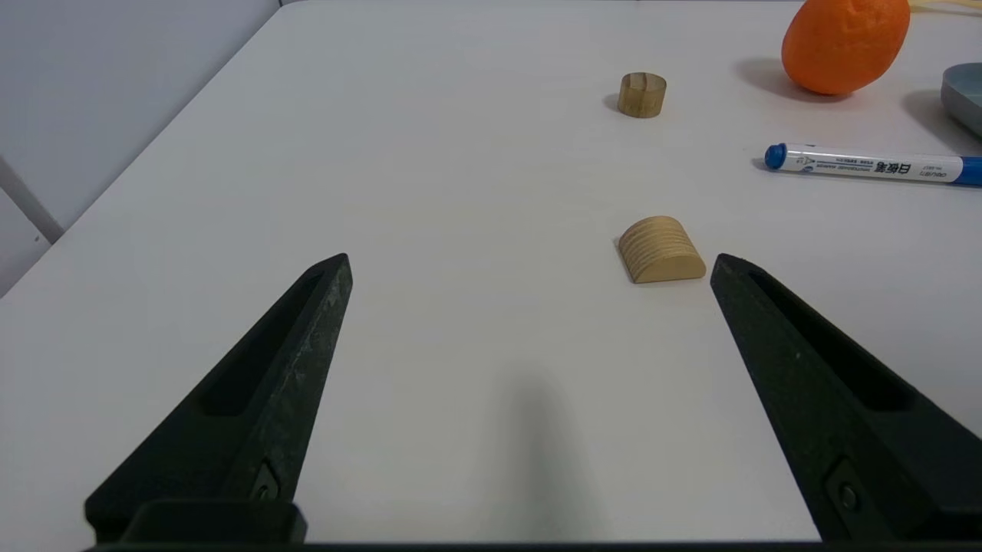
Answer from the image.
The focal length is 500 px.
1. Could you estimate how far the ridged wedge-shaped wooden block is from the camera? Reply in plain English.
The depth is 9 in.
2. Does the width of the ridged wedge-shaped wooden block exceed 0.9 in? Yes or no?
Yes
